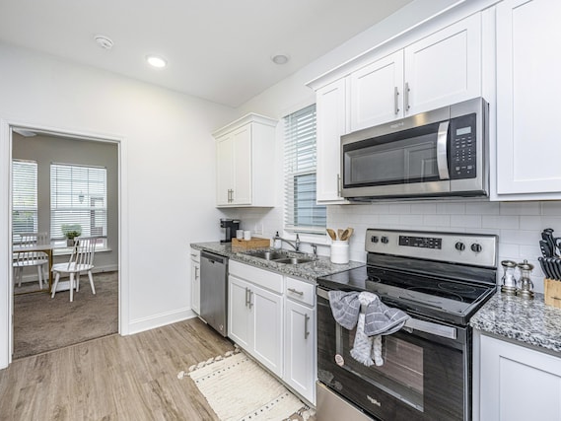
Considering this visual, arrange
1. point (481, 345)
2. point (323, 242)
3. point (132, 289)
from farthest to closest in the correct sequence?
point (132, 289) → point (323, 242) → point (481, 345)

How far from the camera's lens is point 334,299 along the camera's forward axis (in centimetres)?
150

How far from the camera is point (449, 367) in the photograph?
1.11 m

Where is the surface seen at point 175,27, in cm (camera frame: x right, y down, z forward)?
(-83, -146, 220)

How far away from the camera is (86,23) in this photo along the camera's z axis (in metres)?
2.16

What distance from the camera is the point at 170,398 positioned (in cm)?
198

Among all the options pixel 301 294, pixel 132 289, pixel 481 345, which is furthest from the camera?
pixel 132 289

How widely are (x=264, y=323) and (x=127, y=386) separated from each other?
3.74 feet

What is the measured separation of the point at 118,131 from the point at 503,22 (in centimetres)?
323

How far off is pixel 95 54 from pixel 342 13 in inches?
89.1

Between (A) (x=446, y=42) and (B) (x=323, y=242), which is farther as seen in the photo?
(B) (x=323, y=242)

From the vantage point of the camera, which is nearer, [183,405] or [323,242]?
[183,405]

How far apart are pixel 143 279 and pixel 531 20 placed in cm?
362

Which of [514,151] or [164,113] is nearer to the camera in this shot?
[514,151]

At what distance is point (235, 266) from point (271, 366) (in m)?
0.89

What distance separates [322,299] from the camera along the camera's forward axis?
5.47 ft

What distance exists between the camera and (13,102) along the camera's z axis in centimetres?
242

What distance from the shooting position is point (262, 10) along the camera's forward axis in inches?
79.3

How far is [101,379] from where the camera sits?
2201 mm

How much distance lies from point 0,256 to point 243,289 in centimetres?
208

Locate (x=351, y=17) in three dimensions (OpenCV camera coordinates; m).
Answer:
(0.53, -1.46, 2.09)

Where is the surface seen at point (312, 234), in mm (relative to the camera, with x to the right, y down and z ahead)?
(309, 233, 2732)

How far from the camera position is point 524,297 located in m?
1.33
